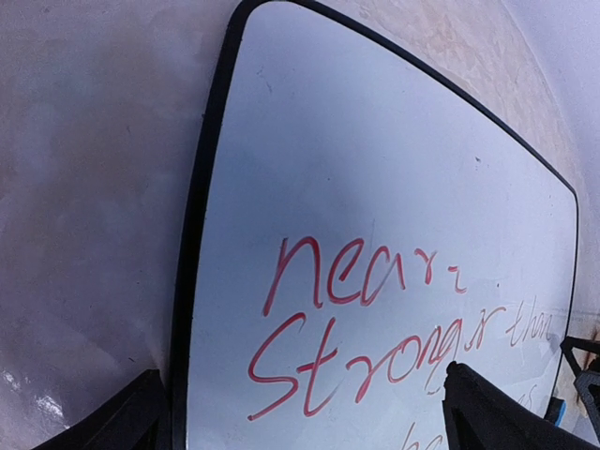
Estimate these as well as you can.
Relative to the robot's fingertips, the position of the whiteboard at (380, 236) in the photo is higher.
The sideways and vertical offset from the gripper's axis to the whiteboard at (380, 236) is 3 cm to the right and 2 cm up.
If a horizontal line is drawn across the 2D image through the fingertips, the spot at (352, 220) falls above it.
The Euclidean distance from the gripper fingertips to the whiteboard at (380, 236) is 7 cm.
